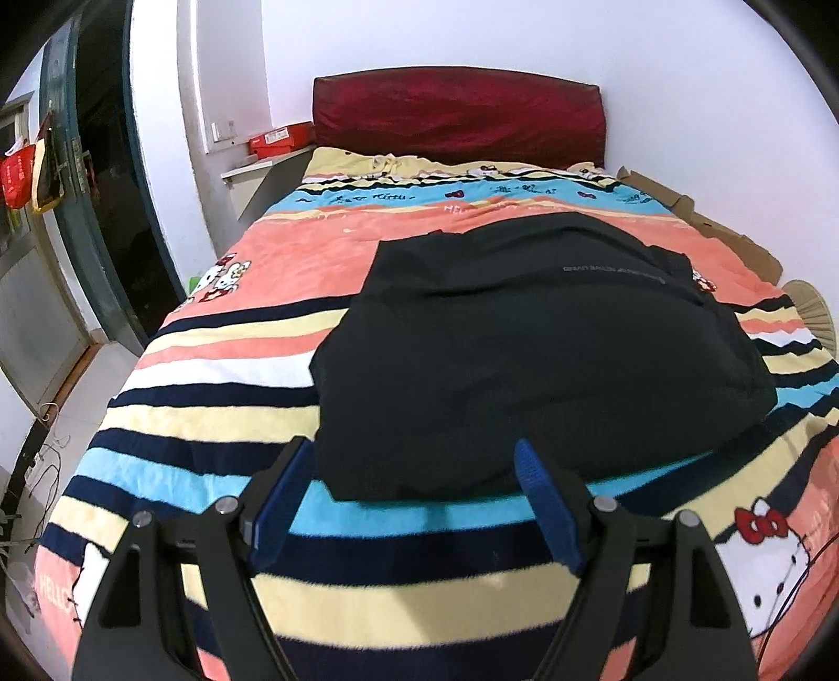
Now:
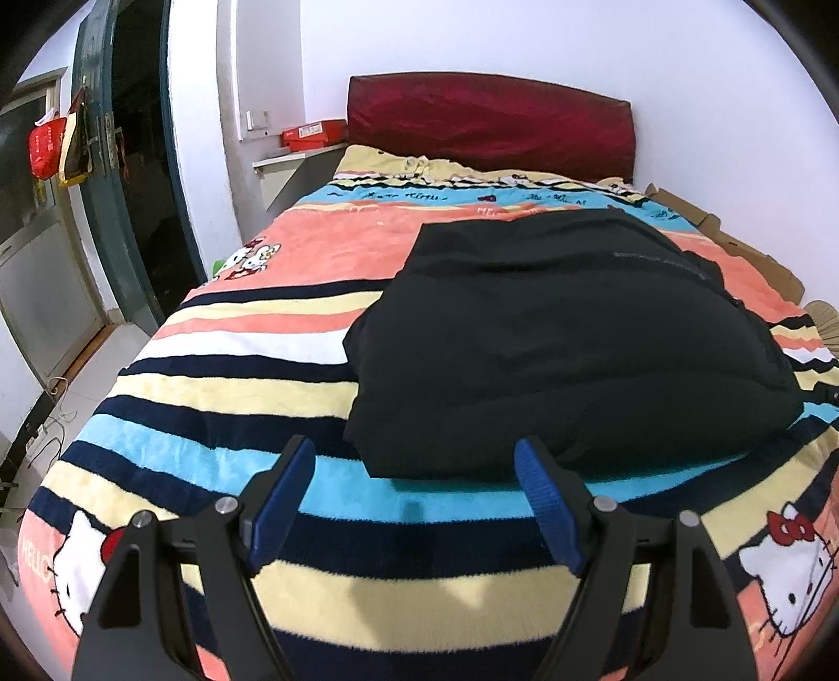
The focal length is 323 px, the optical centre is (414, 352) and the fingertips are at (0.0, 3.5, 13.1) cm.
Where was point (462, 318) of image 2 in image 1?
[412, 346]
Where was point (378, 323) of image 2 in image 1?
[336, 353]
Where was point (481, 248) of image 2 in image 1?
[434, 269]
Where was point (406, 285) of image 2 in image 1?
[361, 312]
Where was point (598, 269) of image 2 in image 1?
[551, 285]
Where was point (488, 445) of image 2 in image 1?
[447, 467]
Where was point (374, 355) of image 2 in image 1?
[332, 384]
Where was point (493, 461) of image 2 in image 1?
[452, 482]
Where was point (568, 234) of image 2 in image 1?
[522, 248]
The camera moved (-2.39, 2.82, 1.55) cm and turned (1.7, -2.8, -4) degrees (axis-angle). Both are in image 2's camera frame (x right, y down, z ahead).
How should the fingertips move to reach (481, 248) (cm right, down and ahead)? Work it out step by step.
In image 1: (434, 269)
Lens distortion: too large to triangulate
Estimated depth ≈ 29.6 cm
Right of the camera ≈ 6.4 cm
Down from the camera ≈ -10.1 cm
From the fingertips = (right, down, depth) − fingertips = (6.4, -10.1, 29.6) − (0.0, 3.5, 13.1) = (6.4, -13.6, 16.5) cm
Between the fingers? no
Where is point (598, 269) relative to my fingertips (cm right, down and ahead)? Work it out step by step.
In image 1: (551, 285)
Lens distortion: too large to triangulate
Estimated depth ≈ 22.6 cm
Right of the camera ≈ 15.0 cm
Down from the camera ≈ -6.8 cm
From the fingertips = (right, down, depth) − fingertips = (15.0, -6.8, 22.6) − (0.0, 3.5, 13.1) = (15.0, -10.3, 9.5) cm
Between the fingers? no
